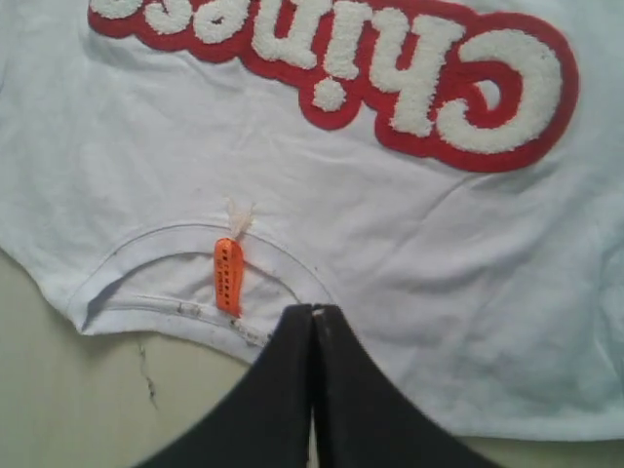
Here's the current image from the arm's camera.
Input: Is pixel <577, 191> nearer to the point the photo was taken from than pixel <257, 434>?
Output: Nope
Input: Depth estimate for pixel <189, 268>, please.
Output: 0.317 meters
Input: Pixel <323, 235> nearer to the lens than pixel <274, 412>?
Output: Nope
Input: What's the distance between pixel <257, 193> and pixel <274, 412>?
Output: 0.237 meters
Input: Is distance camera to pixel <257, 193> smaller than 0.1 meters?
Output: Nope
